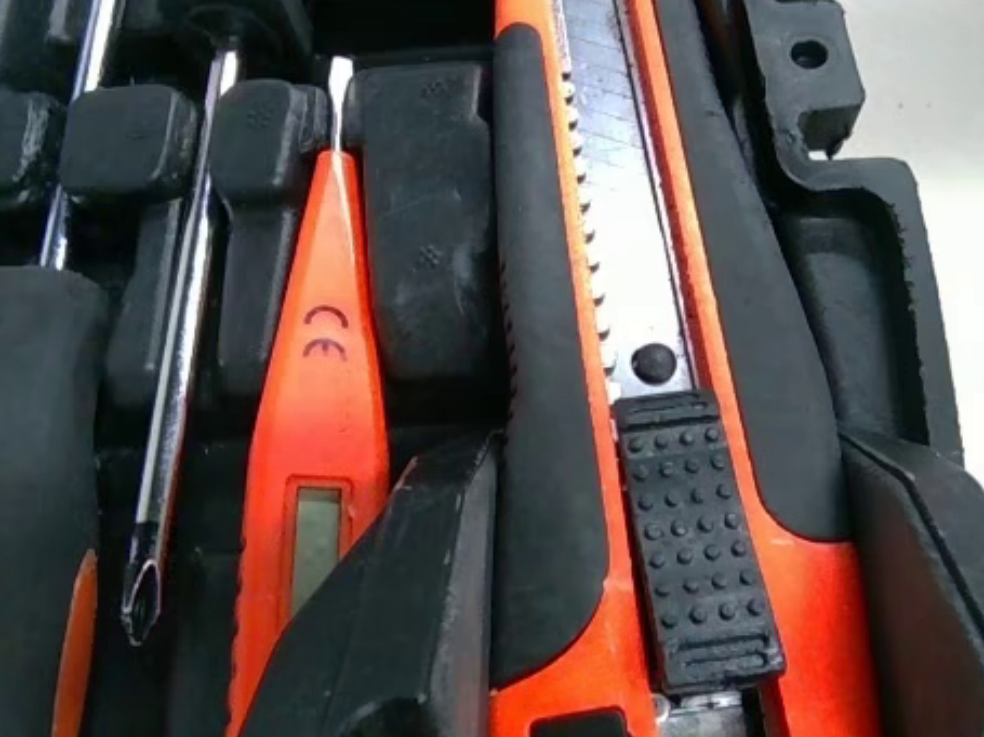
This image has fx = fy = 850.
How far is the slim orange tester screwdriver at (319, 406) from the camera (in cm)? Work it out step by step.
Real size ≈ 1.6 cm
Edges: (261, 401), (384, 413)
Apparent size = sqrt((384 - 261)^2 + (413 - 401)^2) = 124 px
Distance = focal length * real size / apparent size = 850 * 1.6 / 124 = 11.0 cm
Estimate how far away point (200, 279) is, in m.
0.12
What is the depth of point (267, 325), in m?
0.11
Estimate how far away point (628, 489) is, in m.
0.09
